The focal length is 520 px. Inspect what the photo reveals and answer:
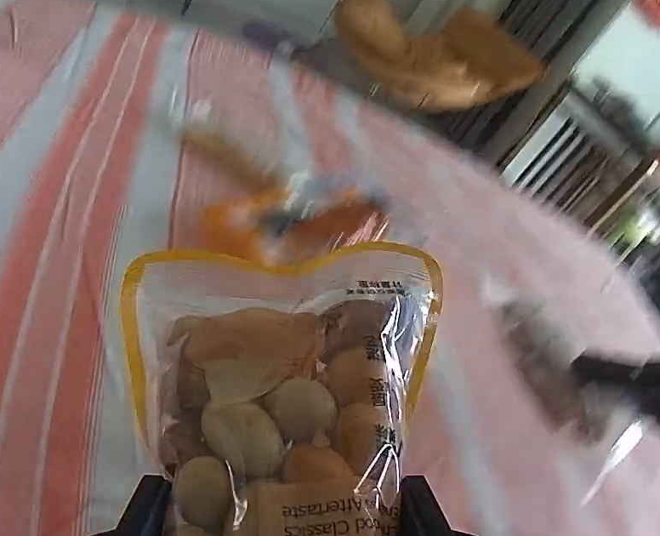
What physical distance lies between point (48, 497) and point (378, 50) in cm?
196.2

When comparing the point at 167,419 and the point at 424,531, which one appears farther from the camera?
the point at 167,419

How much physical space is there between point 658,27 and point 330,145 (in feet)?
9.11

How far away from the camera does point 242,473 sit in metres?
0.10

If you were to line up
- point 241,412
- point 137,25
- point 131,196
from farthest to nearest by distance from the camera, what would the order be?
point 137,25 > point 131,196 > point 241,412

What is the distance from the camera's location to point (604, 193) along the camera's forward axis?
2.14 metres

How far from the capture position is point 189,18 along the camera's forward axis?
7.234ft

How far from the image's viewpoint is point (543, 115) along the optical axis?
2.46 metres

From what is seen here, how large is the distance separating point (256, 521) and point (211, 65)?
477 mm

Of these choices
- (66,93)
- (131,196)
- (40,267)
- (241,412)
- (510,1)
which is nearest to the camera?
(241,412)

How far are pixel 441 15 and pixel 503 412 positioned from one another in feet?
9.36

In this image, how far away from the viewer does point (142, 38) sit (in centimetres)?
46.1

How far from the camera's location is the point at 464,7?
2.41 m

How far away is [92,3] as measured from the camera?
18.84 inches

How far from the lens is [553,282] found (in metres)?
0.56

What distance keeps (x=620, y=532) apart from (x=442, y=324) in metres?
0.21

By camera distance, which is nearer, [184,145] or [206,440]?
[206,440]

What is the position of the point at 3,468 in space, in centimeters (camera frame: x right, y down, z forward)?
(-11.1, 6.5, 14.5)

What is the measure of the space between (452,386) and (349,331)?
217 mm

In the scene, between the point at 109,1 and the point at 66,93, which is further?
the point at 109,1

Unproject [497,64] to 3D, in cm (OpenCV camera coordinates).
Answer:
(76.0, -94.1, 219.3)

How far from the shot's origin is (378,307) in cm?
12.3

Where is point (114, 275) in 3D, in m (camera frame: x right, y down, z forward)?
(-0.101, 0.001, 0.236)
